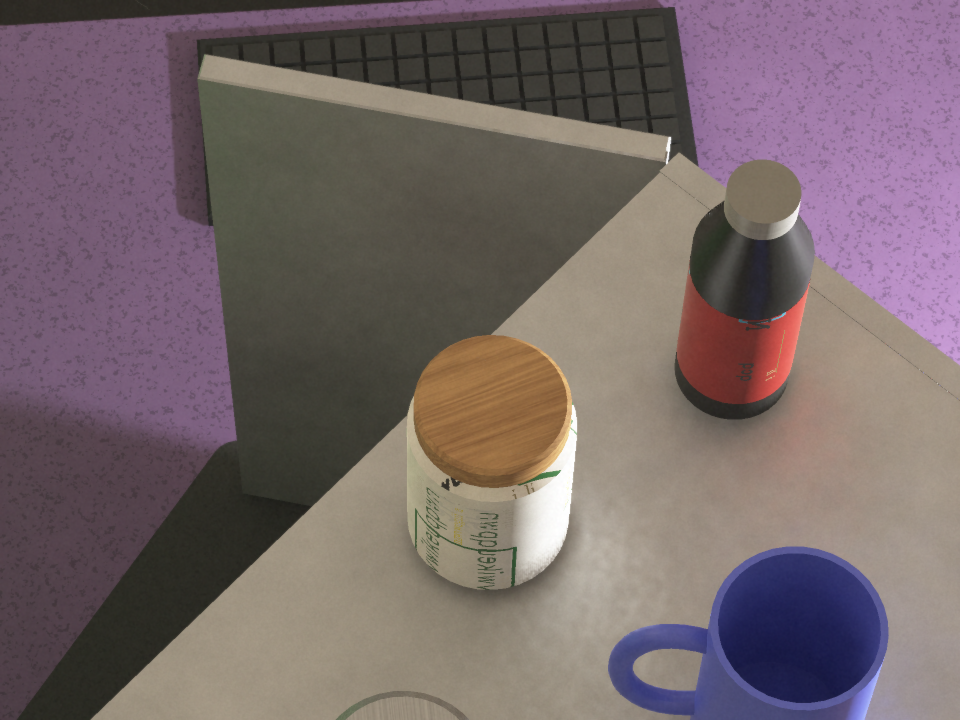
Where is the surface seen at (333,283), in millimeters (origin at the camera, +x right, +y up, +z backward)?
(-74, 39, -1628)

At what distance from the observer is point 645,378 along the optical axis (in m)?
1.413

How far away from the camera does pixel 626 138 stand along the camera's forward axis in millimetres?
1472

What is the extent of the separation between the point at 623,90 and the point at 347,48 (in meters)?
0.174

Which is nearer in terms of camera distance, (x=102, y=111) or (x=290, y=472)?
(x=290, y=472)

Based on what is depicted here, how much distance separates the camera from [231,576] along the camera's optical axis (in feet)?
6.057

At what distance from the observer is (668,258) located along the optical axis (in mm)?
1442

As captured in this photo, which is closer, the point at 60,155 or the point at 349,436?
the point at 349,436

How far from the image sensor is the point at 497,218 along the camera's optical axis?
1.540 metres

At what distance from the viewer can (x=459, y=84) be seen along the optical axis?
6.537ft

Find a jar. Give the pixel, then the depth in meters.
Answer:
[490,462], 1.268 meters

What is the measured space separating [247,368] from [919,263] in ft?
1.496

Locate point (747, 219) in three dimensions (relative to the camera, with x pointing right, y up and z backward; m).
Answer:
(0.106, 0.056, -1.278)

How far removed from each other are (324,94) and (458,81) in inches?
20.43

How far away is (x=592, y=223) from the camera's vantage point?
5.010 ft

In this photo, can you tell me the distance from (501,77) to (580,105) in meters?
0.053

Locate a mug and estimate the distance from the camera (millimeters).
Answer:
(774,644), 1329 millimeters

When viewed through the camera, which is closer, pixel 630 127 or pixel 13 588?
pixel 13 588

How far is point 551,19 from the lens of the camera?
6.616 ft
